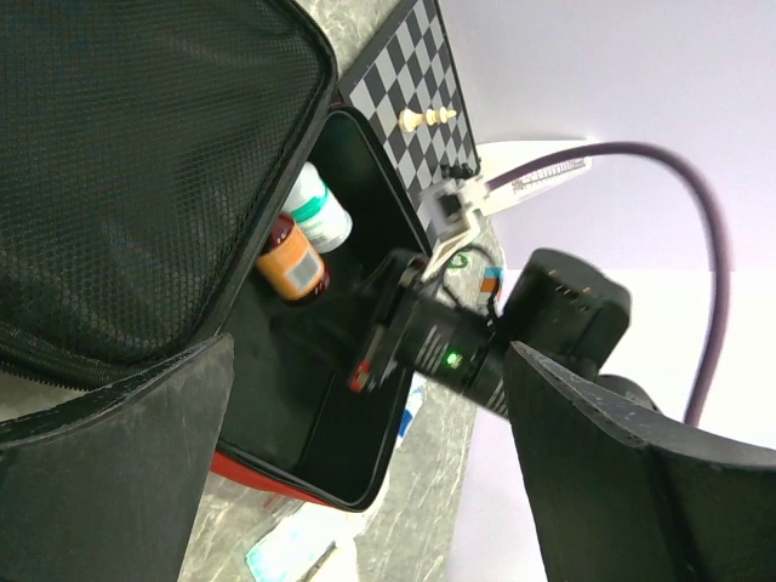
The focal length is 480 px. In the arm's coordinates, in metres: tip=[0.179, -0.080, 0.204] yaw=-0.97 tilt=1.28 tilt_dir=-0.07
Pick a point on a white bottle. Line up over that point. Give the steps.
White bottle: at (313, 206)
Going straight down, the gripper lands at: (136, 329)
Gap right in the picture ≈ 0.174 m
Gap up in the picture ≈ 0.077 m
Picture right, in the arm's axes = (cos(yaw), sin(yaw)) = (cos(-0.97), sin(-0.97)) = (0.565, -0.825)
Picture up, in the arm's axes = (-sin(yaw), cos(yaw)) = (0.825, 0.565)
Move = gap right * picture right + gap up * picture up = 0.174 * (0.565, -0.825) + 0.077 * (0.825, 0.565) = (0.162, -0.100) m
Target = tip + move = (0.179, -0.080) + (0.162, -0.100) = (0.341, -0.180) m
Distance to move = sqrt(0.162^2 + (-0.100)^2) = 0.190 m
Lined up to begin with (within 0.02 m)? 0.190 >= 0.02, so no
